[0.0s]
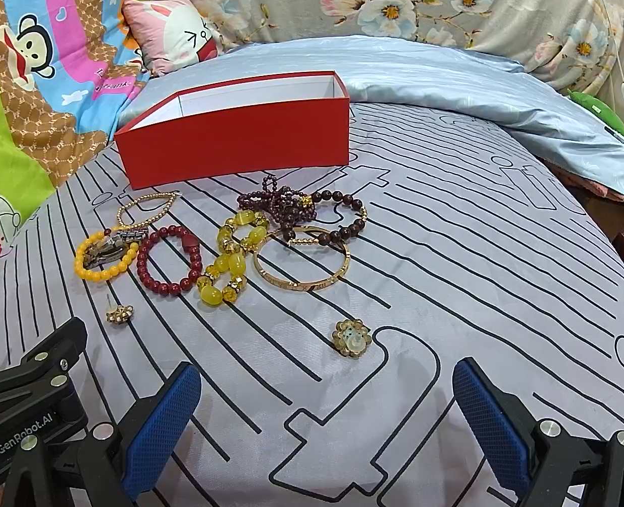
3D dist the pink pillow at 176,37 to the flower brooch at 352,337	111.9 cm
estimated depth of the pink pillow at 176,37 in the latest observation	79.1 cm
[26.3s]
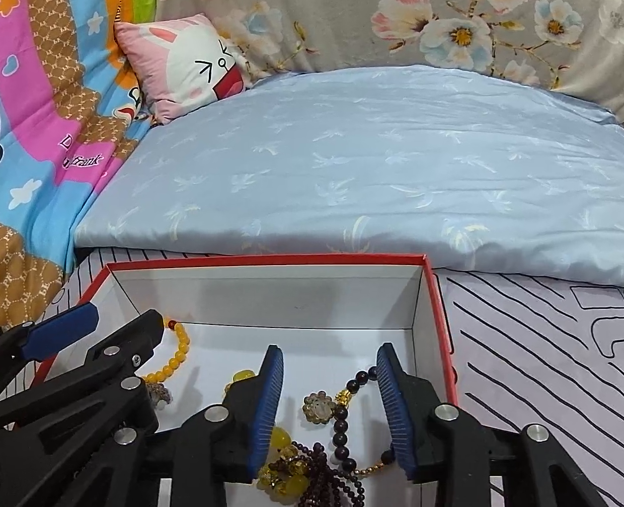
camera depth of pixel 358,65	83.2 cm
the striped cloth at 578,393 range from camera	13.2 cm
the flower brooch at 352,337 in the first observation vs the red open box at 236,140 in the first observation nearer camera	the flower brooch
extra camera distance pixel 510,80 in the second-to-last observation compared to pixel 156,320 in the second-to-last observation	55.0 cm
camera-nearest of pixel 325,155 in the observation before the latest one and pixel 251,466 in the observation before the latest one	pixel 251,466 in the observation before the latest one
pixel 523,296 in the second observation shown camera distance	20.3 cm
